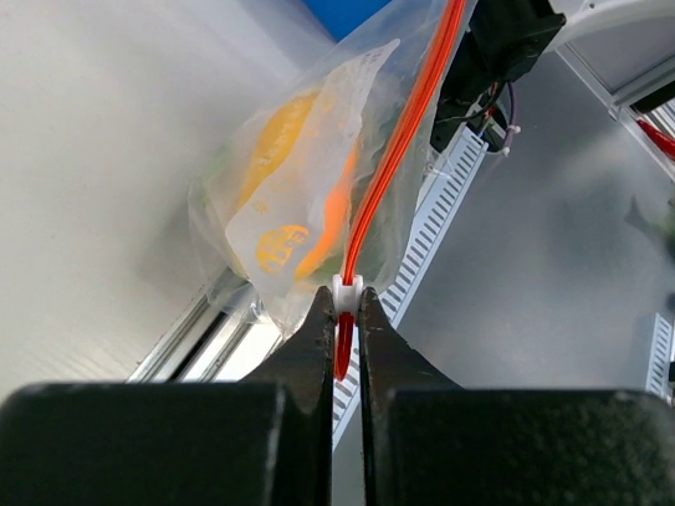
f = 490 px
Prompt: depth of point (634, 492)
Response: 1 in.

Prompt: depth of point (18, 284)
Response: 12 in.

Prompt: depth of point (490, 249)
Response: 21 in.

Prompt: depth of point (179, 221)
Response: 15 in.

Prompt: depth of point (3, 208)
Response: 13 in.

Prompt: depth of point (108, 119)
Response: 15 in.

